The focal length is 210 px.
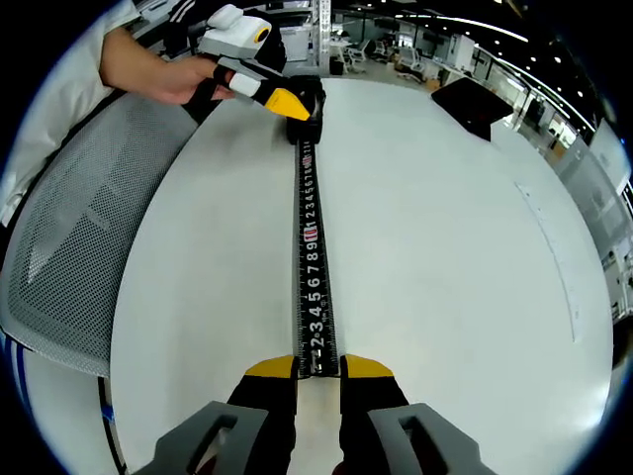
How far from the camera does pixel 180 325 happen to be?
0.131m

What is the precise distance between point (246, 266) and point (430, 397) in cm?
17.4

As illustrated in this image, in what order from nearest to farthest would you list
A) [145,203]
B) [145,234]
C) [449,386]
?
[449,386] → [145,234] → [145,203]

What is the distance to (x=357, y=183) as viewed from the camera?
8.00 inches

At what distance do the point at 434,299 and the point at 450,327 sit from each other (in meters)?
0.027

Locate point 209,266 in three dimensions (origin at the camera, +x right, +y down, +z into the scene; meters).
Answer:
(-0.091, 0.012, 0.156)

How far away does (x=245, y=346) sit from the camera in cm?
12.8

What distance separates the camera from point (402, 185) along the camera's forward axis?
8.08 inches

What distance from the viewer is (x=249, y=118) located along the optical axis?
29.0 cm

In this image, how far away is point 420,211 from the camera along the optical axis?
188 millimetres

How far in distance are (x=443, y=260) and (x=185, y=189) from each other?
0.927 feet

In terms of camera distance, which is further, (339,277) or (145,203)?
(145,203)

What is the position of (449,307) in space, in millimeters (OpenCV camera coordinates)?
(105, 45, 142)

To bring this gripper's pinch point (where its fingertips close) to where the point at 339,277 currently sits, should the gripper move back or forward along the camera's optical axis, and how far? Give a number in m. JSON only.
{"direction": "forward", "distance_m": 0.029}

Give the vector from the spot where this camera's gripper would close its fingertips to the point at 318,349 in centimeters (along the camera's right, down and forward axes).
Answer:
(-0.4, -0.6, -1.5)

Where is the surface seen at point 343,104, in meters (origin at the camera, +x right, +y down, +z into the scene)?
(0.045, -0.273, 0.315)

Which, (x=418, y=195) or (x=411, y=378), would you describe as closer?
(x=411, y=378)

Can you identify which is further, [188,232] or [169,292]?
[188,232]

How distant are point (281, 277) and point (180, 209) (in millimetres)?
143

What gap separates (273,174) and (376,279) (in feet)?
0.488

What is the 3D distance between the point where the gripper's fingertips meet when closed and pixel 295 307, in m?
0.036

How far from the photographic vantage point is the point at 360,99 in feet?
1.102

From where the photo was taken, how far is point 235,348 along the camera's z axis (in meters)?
0.127

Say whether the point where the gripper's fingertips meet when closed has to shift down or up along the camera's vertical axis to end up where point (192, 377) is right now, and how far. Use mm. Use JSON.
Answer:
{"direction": "down", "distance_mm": 31}

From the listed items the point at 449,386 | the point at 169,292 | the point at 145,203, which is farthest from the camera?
the point at 145,203

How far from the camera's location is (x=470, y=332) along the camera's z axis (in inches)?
5.14

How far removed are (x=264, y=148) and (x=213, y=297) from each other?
189mm
